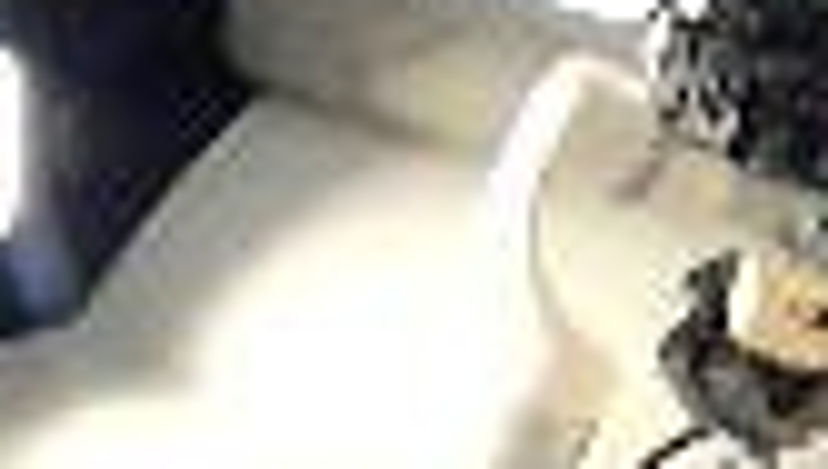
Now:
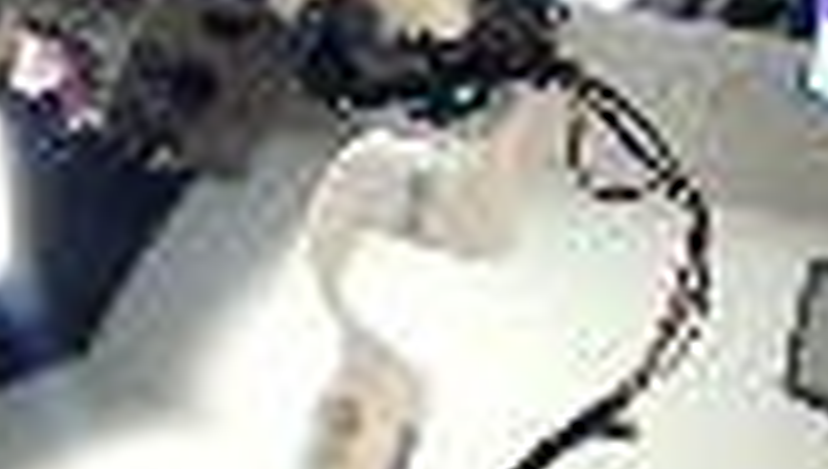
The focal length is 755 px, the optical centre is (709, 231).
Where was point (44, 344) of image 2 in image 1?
[49, 301]
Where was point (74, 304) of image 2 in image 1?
[81, 264]
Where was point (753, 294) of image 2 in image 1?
hidden
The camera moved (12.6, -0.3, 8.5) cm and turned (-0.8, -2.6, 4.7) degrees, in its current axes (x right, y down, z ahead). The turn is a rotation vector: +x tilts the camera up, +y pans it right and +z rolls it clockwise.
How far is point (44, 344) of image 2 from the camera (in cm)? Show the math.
Same point in image 1: (49, 301)
Lens distortion: too large to triangulate
Estimated depth ~ 217.3 cm
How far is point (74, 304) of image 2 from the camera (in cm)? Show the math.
Same point in image 1: (81, 264)
Lens distortion: too large to triangulate
Estimated depth ~ 229.4 cm
